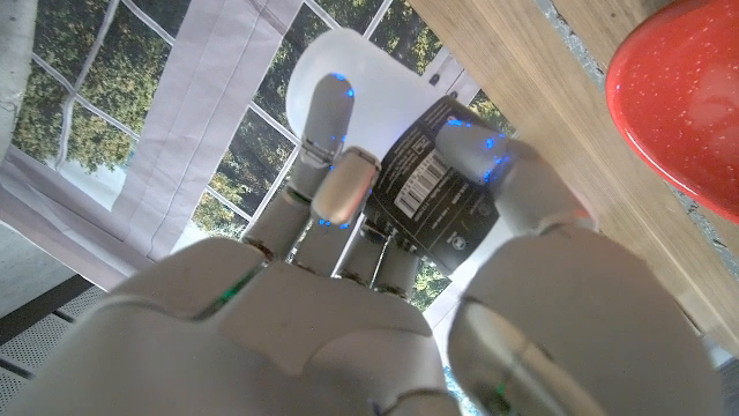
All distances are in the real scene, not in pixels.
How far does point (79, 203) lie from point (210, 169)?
1.092 ft

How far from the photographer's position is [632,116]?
174 mm

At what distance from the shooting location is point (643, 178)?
0.310 meters

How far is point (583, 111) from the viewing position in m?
0.302

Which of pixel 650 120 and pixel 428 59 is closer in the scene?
pixel 650 120

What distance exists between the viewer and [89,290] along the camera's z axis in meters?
1.176

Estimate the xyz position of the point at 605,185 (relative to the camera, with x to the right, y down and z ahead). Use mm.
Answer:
(357, -45, 398)

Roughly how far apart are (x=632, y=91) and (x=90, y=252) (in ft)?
3.140

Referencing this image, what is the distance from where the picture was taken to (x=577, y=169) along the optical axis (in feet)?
1.404

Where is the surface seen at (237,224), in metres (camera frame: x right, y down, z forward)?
(-0.310, 0.016, 0.588)

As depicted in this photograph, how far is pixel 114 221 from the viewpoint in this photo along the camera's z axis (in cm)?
59.8

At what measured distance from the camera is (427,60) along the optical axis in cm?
47.1

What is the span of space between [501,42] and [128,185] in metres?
0.754

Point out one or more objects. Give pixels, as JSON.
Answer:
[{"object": "black label", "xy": [407, 173]}]

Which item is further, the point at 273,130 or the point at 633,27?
the point at 273,130

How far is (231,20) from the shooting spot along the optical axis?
458 millimetres

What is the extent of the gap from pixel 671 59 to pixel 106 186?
87.2 cm
